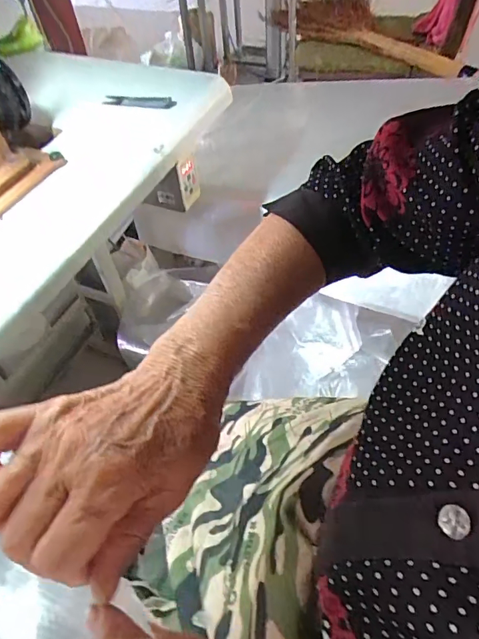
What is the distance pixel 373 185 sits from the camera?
0.295 meters

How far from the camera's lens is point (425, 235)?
0.287 m

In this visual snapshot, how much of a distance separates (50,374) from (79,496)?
3.090 ft

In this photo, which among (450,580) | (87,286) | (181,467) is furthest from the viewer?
(87,286)

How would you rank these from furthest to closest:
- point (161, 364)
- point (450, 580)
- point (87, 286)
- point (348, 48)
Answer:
point (348, 48), point (87, 286), point (161, 364), point (450, 580)

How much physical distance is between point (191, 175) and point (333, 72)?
83.6cm

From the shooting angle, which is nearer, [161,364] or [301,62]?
[161,364]

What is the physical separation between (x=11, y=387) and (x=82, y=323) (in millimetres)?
207

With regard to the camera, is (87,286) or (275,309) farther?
(87,286)

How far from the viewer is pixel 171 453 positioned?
0.224 metres

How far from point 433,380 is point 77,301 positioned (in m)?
0.948

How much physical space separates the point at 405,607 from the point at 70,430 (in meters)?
0.160

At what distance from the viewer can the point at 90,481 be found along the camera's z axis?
0.199 metres

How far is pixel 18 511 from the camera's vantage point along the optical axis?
0.666 ft

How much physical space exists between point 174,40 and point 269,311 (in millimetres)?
2401

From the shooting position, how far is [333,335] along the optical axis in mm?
870

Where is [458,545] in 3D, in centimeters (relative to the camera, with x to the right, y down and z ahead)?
(8.7, 9.0, 18.0)

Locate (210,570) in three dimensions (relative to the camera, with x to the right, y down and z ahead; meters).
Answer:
(-0.025, 0.218, 0.396)

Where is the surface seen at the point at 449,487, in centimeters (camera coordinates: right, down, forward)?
(9.2, 7.3, 19.9)

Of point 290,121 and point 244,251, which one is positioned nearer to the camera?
point 244,251

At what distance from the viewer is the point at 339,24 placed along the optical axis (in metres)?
1.389

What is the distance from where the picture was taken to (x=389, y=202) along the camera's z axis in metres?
0.296

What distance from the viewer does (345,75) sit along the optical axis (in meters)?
1.304
